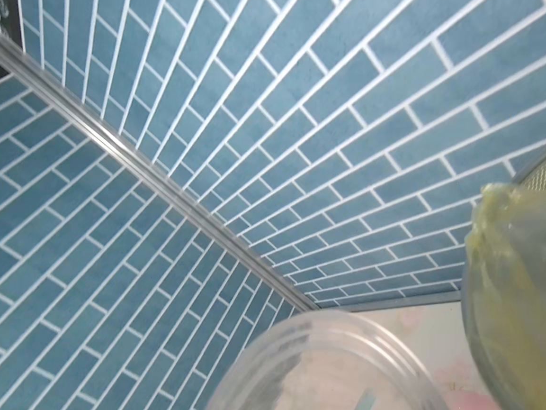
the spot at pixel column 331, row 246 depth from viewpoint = 25.7 inches
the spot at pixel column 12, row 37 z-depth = 27.4 inches
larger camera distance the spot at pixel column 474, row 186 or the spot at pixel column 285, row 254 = The spot at pixel column 285, row 254
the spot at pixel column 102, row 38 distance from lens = 22.8 inches
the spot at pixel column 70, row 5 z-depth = 22.1 inches
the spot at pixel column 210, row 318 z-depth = 29.7 inches
